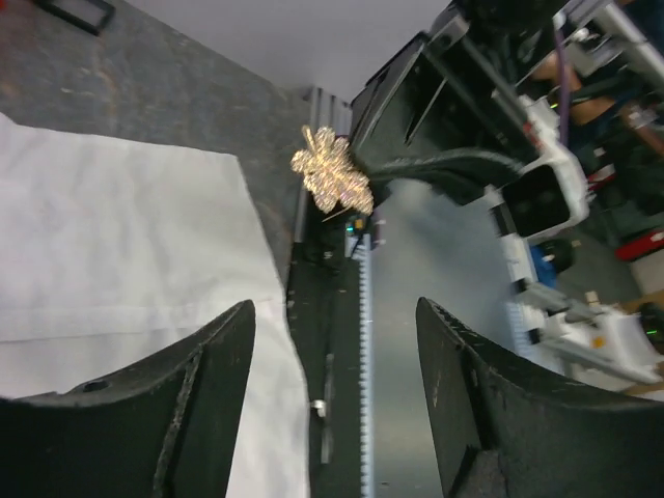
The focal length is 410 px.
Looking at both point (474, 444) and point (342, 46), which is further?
point (342, 46)

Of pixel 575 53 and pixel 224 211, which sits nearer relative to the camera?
pixel 224 211

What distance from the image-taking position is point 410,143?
0.20m

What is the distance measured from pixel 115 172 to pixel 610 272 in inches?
154.90

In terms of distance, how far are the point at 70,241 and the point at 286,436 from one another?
0.30 m

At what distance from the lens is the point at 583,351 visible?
83.3 centimetres

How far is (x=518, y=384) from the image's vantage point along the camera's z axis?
70 mm

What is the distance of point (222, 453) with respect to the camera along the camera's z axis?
98 millimetres

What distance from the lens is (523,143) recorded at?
0.24m

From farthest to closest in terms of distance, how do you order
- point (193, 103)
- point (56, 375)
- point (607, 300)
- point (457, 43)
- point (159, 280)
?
point (607, 300) > point (193, 103) > point (159, 280) > point (56, 375) > point (457, 43)

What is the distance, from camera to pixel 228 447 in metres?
0.10

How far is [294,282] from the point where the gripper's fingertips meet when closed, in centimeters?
39.9

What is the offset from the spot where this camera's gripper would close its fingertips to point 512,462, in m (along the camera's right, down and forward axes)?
(0.028, 0.014, -0.088)

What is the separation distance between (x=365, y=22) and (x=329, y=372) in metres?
0.58

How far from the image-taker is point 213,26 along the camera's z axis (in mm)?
684

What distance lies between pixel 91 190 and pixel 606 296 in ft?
11.81

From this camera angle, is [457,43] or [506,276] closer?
[457,43]

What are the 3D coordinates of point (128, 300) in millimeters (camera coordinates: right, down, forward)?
(-214, 51, 412)

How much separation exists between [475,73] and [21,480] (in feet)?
0.80

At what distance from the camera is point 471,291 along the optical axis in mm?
758

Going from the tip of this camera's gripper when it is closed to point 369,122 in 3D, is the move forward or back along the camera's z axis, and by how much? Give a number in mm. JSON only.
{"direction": "forward", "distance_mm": 40}

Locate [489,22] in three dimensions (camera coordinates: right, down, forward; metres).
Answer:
(0.102, -0.153, 0.270)

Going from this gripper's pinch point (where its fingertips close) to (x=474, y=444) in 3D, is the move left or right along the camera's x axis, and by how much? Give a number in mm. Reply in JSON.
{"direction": "right", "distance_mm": 27}

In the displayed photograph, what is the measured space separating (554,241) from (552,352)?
3.165 feet

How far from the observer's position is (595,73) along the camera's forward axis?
2.829ft

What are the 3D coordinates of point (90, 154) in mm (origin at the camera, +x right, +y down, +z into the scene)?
(-288, -112, 469)

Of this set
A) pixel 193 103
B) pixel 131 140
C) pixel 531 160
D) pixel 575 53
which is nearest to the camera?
pixel 531 160
